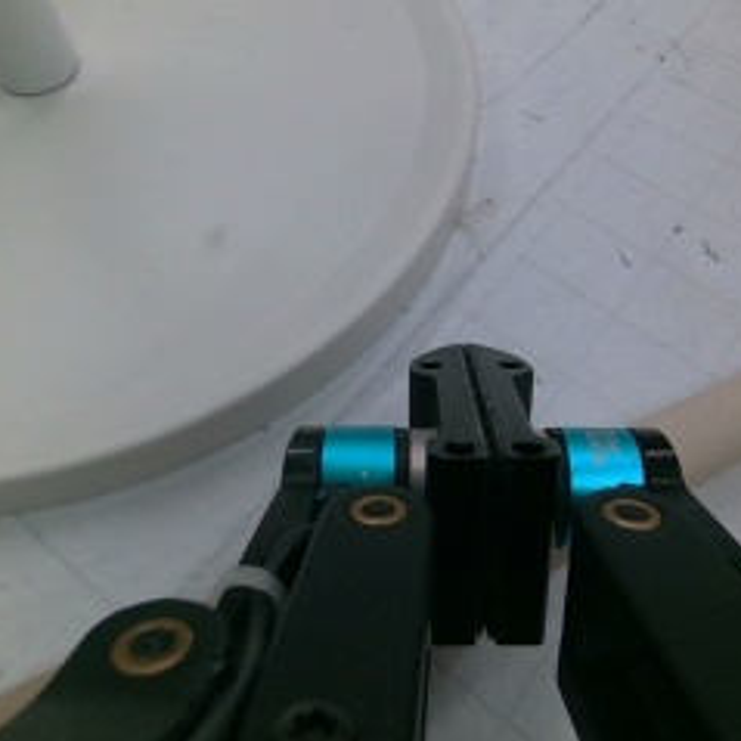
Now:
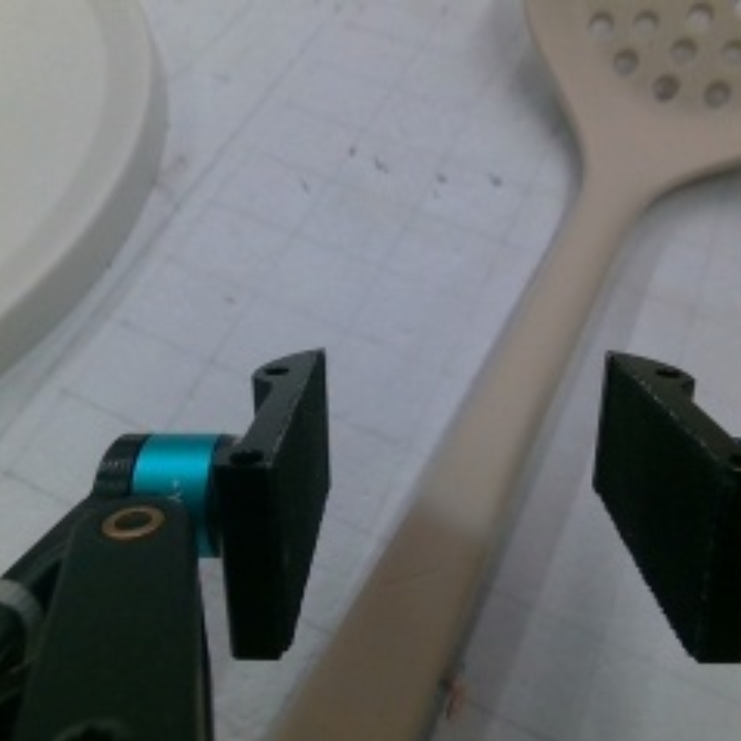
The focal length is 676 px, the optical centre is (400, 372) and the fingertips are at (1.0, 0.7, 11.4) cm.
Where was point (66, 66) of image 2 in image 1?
[384, 77]
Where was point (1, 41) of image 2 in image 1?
[319, 40]
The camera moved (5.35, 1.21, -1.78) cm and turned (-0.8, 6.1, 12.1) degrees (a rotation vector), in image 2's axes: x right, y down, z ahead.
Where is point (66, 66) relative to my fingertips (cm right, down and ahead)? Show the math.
Match in image 1: (384, 77)
Lens distortion: small
With the camera's turn undone = (384, 77) rotated by (0.8, -6.1, -12.1) degrees = (248, 80)
Disparity in x = 248 - 66 = 182 px
Pixels from centre = 248 - 400 = -152 px
Depth = (focal length * move right - pixels from centre * move ahead) / disparity = (676 * 5.35 - (-152) * (-1.78)) / 182 = (3616.6 - 270.56) / 182 = 3346.04 / 182 = 18.4 cm
Right of the camera = (x - centre x) * depth / focal length = (66 - 400) * 18.4 / 676 = -9.1 cm
Down from the camera = (y - centre y) * depth / focal length = (66 - 372) * 18.4 / 676 = -8.3 cm
Offset = (right, down, depth) - fingertips = (-9.1, -8.3, 18.4) - (1.0, 0.7, 11.4) = (-10.1, -9.0, 7.0) cm
Between the fingers? no
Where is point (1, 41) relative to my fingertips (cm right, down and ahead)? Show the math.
Match in image 1: (319, 40)
Lens distortion: small
With the camera's turn undone = (319, 40) rotated by (0.8, -6.1, -12.1) degrees = (173, 53)
Disparity in x = 173 - 1 = 172 px
Pixels from centre = 173 - 400 = -227 px
Depth = (focal length * move right - pixels from centre * move ahead) / disparity = (676 * 5.35 - (-227) * (-1.78)) / 172 = (3616.6 - 404.06) / 172 = 3212.54 / 172 = 18.7 cm
Right of the camera ≈ -11.2 cm
Down from the camera ≈ -9.3 cm
Offset = (right, down, depth) - fingertips = (-11.2, -9.3, 18.7) - (1.0, 0.7, 11.4) = (-12.2, -10.0, 7.3) cm
Between the fingers? no
